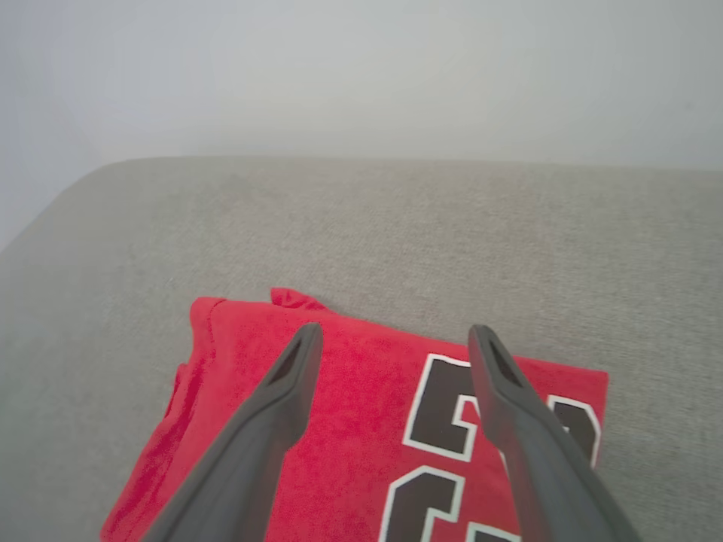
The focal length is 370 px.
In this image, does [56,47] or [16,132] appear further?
[16,132]

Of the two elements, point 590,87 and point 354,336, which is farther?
point 590,87

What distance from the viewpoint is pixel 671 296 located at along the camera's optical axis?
0.21 m

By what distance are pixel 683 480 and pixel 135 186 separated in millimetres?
607

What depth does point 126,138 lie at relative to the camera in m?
0.84

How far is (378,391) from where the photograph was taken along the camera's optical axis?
182 millimetres

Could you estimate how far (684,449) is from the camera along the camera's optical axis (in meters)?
0.17

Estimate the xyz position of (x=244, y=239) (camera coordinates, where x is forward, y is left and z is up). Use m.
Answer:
(0.352, 0.107, 0.029)

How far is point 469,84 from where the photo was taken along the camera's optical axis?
0.46 m

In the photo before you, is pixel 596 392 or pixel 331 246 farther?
pixel 331 246

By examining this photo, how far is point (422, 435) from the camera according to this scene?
0.538ft

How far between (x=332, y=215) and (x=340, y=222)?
1.5 centimetres

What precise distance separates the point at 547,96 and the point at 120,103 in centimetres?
76.8

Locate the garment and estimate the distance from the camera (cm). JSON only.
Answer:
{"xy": [354, 406], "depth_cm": 18.1}

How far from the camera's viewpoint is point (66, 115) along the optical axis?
2.781ft

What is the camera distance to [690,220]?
24.3 cm

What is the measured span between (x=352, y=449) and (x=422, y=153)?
0.49 meters

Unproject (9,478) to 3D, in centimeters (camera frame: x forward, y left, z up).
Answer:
(29.2, 26.9, -15.9)
